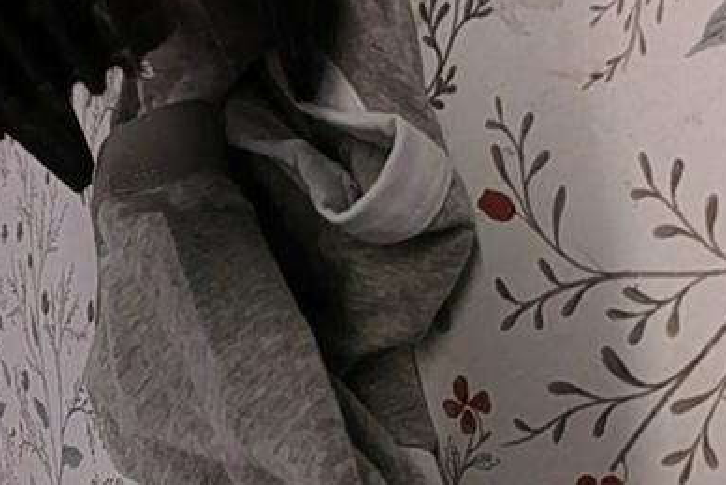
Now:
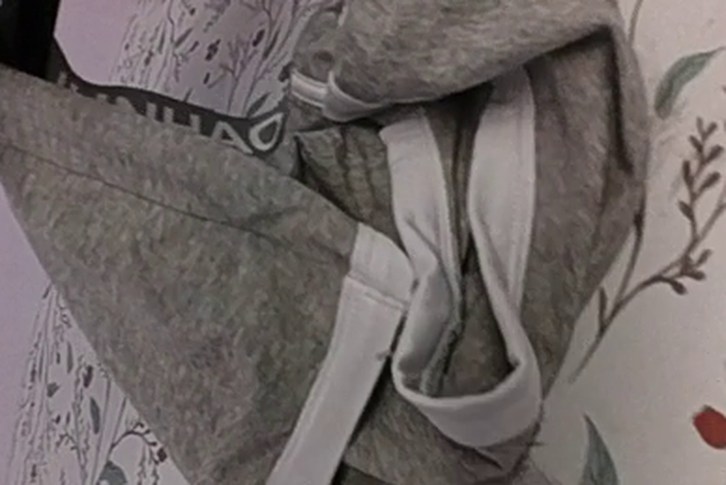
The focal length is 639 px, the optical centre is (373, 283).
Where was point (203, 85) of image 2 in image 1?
hidden
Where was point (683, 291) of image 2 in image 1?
[442, 105]
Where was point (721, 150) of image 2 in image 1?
out of view
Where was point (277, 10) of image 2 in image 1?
out of view
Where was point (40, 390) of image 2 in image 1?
out of view
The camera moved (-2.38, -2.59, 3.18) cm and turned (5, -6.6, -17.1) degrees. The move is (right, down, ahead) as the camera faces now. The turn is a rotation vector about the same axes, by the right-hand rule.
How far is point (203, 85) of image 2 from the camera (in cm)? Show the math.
Match in image 1: hidden, so can't triangulate
Depth by eye ≈ 38.0 cm
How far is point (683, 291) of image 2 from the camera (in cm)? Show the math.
Match in image 1: (442, 105)
Lens distortion: too large to triangulate
Depth by eye ≈ 14.1 cm
